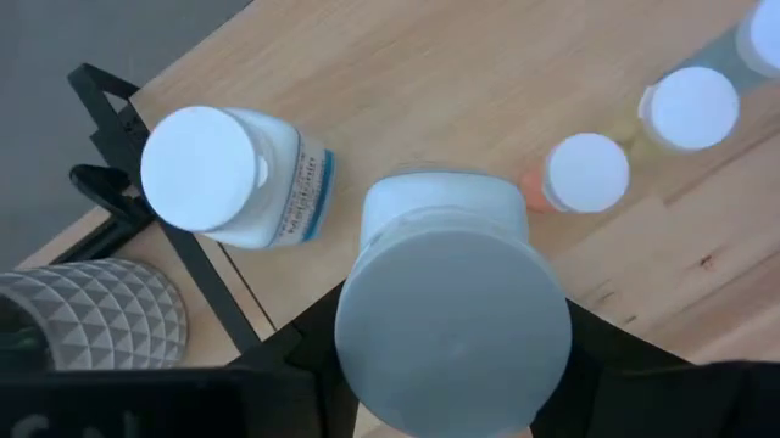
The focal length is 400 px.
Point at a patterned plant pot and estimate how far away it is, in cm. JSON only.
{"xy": [104, 305], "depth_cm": 28.6}
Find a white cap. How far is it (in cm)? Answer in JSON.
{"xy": [586, 175], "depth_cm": 12.7}
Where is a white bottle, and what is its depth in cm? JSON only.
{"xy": [237, 177], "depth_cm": 11.9}
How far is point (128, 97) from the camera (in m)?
0.21
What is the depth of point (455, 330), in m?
0.07
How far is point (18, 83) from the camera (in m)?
1.24
